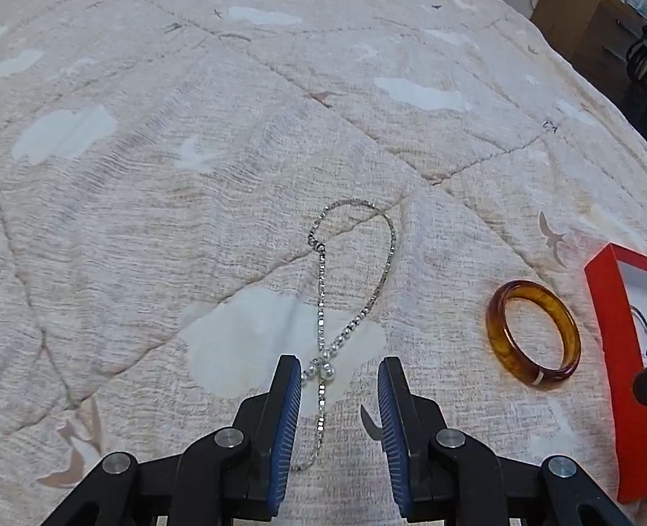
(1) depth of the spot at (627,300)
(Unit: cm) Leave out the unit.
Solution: 21.0
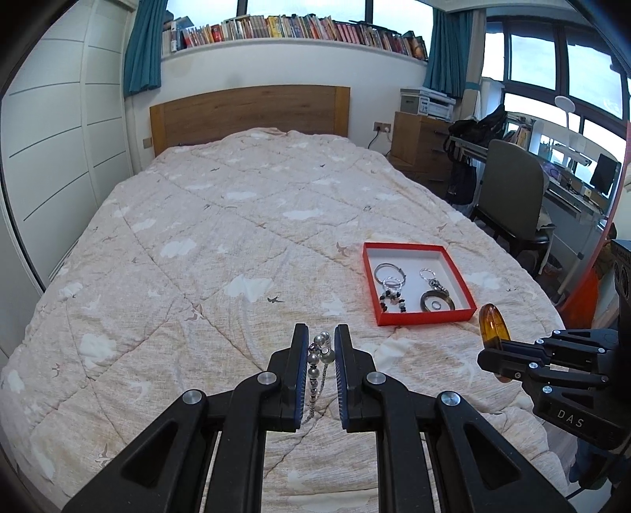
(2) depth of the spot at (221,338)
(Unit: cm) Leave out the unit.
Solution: 36.6
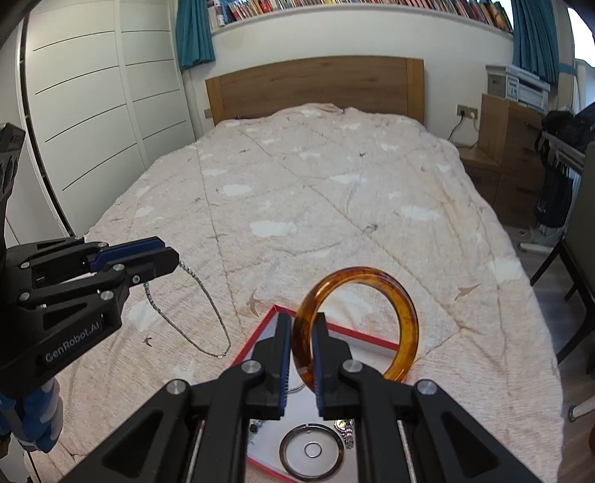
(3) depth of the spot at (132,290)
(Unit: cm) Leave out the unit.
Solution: 44.5
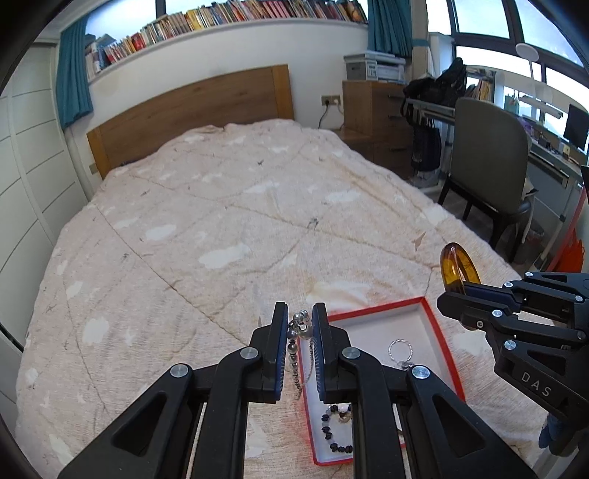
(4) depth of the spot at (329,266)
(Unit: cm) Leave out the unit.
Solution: 43.3
